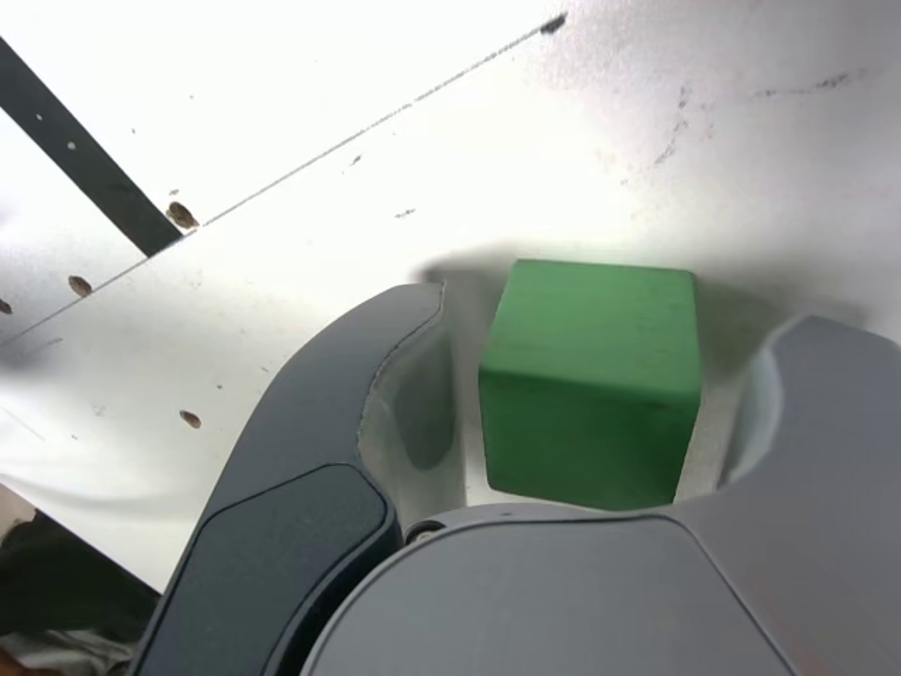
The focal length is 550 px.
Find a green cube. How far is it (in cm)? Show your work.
Position in the image: (593, 372)
Endpoints: (478, 378), (700, 392)
Size in pixels = √((700 - 478)² + (392 - 378)²) = 222 px
Actual size ≈ 4.0 cm
Distance from the camera = focal length × actual size / size in pixels = 550 × 4.0 / 222 = 9.9 cm
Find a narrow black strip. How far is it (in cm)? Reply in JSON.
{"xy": [83, 161], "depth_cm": 15.1}
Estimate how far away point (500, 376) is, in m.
0.11
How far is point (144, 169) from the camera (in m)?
0.15
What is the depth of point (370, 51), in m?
0.11
